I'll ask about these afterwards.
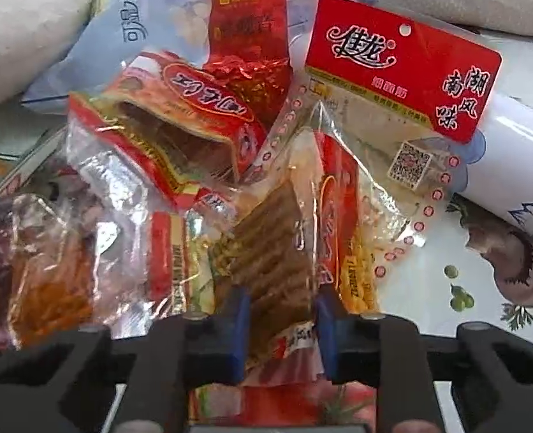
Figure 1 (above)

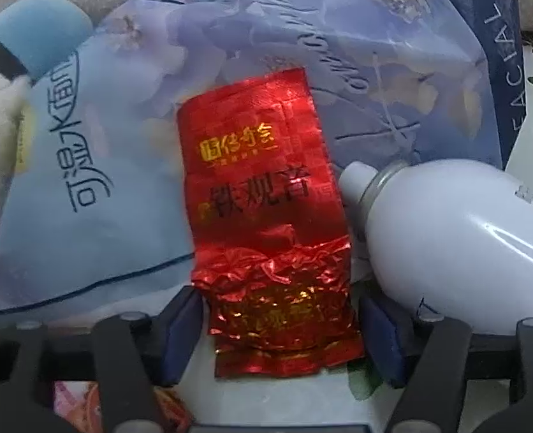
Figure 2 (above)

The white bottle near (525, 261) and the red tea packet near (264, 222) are 8 cm apart.
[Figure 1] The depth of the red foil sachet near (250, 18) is 26 cm.
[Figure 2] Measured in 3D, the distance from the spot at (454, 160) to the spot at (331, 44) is 5 cm.
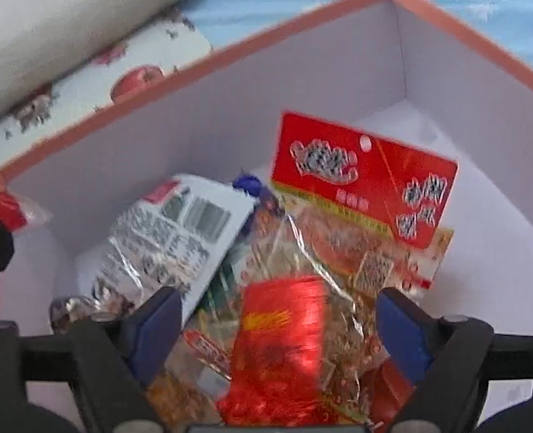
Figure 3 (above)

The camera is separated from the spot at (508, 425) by 6 cm.
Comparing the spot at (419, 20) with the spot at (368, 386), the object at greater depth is the spot at (419, 20).
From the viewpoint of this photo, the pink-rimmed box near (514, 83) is 24 cm away.
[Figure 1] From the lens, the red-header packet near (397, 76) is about 22 cm away.
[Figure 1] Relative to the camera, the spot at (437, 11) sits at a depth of 39 cm.
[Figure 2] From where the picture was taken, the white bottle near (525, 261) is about 12 cm away.
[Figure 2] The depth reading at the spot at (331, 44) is 15 cm.
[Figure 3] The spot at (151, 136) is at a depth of 34 cm.
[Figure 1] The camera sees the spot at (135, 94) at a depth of 23 cm.
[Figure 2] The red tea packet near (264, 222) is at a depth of 15 cm.
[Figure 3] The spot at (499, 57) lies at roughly 24 cm from the camera.
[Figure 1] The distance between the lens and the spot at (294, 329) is 14 cm.
